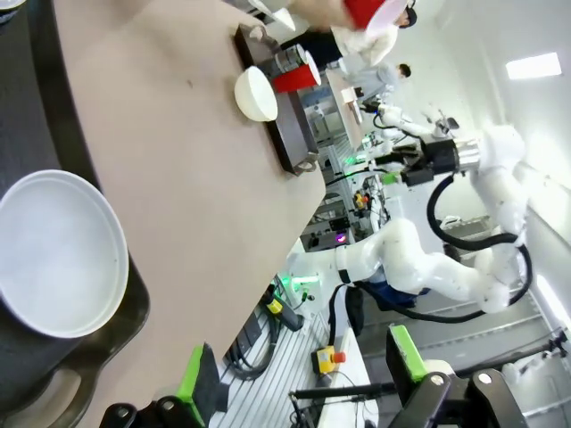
In this image, the depth of pixel (352, 228) is roughly 249.1 cm.
The photo places pixel (342, 142) at a depth of 238.2 cm.
The camera is separated from pixel (422, 164) by 58.5 cm.
The segment joining pixel (352, 228) and pixel (188, 264) has a length of 221.9 cm.
From the lens, pixel (112, 387) is about 24.2 cm away.
